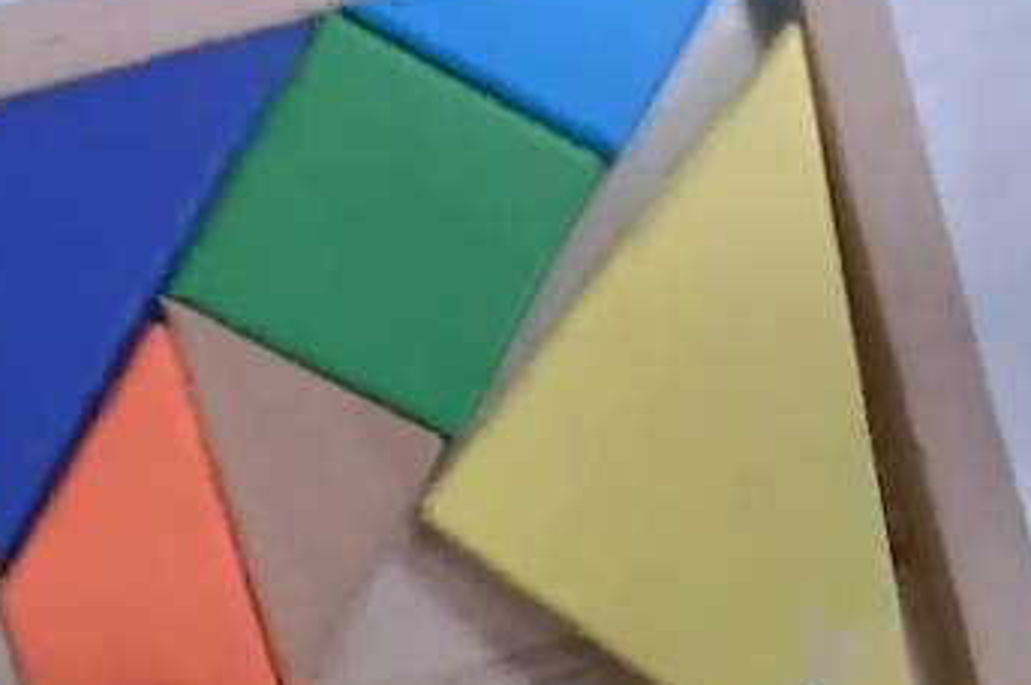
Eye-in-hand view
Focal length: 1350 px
Using the wrist camera's axes, express the position of the green square at pixel [383, 235] relative to the yellow triangle at pixel [668, 482] as left/right, up/down and forward/back distances. Answer in cm. Answer: 3.3 centimetres to the left; 2.8 centimetres up; 0.4 centimetres back.
Check this for me: is the green square wider than 2 centimetres? True or false? Answer: True.
